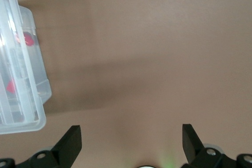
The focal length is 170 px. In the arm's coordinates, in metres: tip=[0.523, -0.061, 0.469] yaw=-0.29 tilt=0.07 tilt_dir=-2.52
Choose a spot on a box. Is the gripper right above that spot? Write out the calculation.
Box: pixel (26, 109)
Where the gripper would land: (144, 59)
Error right in the picture ≈ -0.324 m
Error up in the picture ≈ -0.112 m
Picture right, in the arm's axes = (cos(yaw), sin(yaw)) = (cos(-0.29), sin(-0.29)) = (0.958, -0.286)
Picture up, in the arm's axes = (-sin(yaw), cos(yaw)) = (0.286, 0.958)
Move = error right * picture right + error up * picture up = -0.324 * (0.958, -0.286) + (-0.112) * (0.286, 0.958) = (-0.342, -0.015) m
Target = tip + move = (0.523, -0.061) + (-0.342, -0.015) = (0.181, -0.076) m
Distance to move = sqrt((-0.342)^2 + (-0.015)^2) = 0.342 m
Lined up (within 0.02 m)? 0.342 >= 0.02, so no
